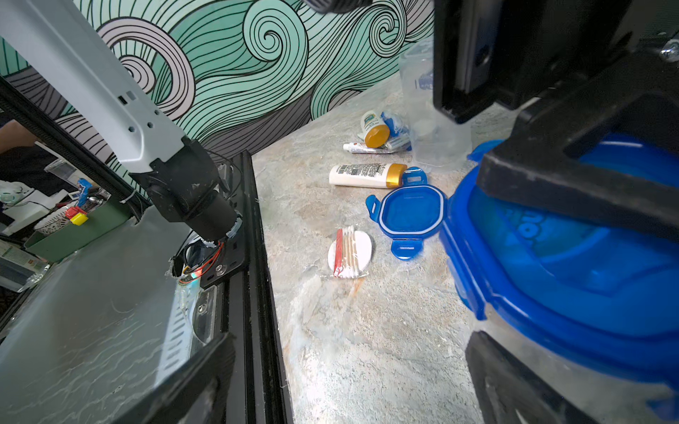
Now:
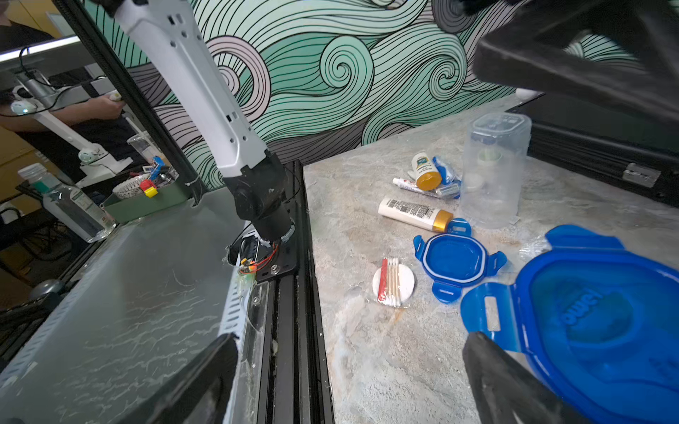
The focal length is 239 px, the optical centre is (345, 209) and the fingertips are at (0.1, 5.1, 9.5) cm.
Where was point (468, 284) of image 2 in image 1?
[428, 233]
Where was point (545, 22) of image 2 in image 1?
out of view
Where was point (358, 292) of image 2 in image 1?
[314, 272]
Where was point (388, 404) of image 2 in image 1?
[352, 388]
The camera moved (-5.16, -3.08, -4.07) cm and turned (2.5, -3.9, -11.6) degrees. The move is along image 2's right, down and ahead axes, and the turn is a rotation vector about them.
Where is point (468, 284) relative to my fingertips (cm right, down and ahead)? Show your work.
In image 1: (428, 233)
Lens distortion: small
Corrected for the turn = (428, 233) rotated by (-2.5, 3.9, 11.6) degrees = (439, 263)
Parallax in x = 439 - 468 = -29 px
Pixels from centre = 439 - 345 = 94 px
Depth = (focal length * move right - pixels from centre * move ahead) / parallax = (239 * (-5.16) - 94 * (-4.07)) / (-29) = (-1233.24 - (-382.58)) / (-29) = -850.66 / (-29) = 29.3 cm
Right of the camera ≈ 15.1 cm
Down from the camera ≈ 8.5 cm
Offset = (right, down, depth) - fingertips = (15.1, 8.5, 29.3) - (0.1, 5.1, 9.5) = (15.0, 3.4, 19.8) cm
Between the fingers? no
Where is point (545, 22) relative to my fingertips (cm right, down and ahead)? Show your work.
In image 1: out of view, so can't triangulate
Depth by eye ≈ 10.1 cm
Right of the camera ≈ 8.5 cm
Down from the camera ≈ -7.4 cm
Offset = (right, down, depth) - fingertips = (8.5, -7.4, 10.1) - (0.1, 5.1, 9.5) = (8.4, -12.5, 0.6) cm
Between the fingers? no
